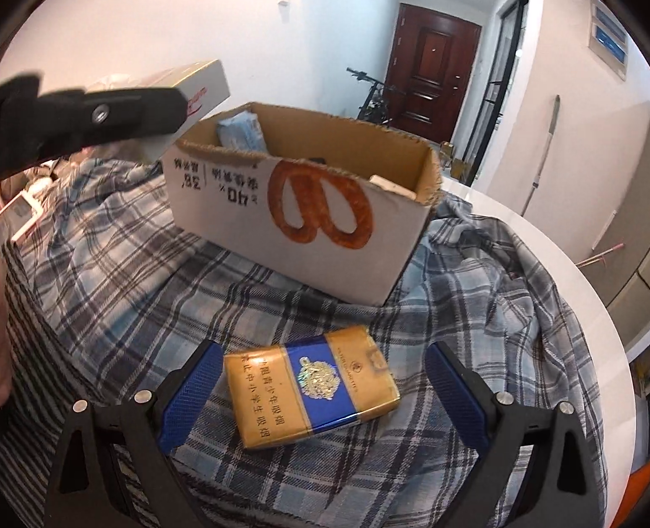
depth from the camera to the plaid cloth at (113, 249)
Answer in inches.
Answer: 7.4 in
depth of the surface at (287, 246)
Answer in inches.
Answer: 6.9 in
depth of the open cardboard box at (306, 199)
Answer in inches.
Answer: 5.7 in
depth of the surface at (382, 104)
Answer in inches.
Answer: 78.1 in
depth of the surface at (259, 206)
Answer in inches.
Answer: 6.4 in
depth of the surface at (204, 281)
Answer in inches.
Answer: 7.2 in
